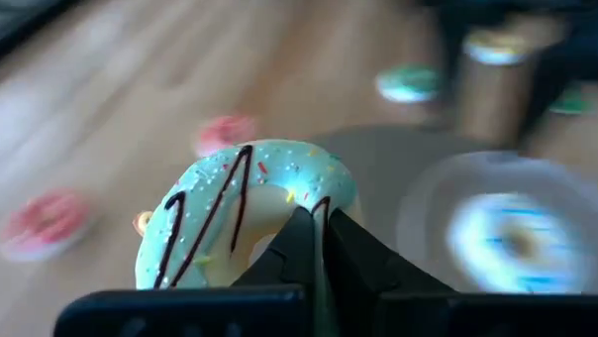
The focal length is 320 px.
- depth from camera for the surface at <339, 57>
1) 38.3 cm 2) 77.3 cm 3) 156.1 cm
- 1)
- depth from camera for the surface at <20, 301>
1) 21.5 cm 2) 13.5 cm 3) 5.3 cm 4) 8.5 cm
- 1)
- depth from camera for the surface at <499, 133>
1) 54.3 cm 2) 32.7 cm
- 2)
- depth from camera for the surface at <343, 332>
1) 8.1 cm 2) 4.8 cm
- 1)
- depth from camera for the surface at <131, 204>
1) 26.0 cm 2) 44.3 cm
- 1)
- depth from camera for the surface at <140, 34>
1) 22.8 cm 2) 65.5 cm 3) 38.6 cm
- 3)
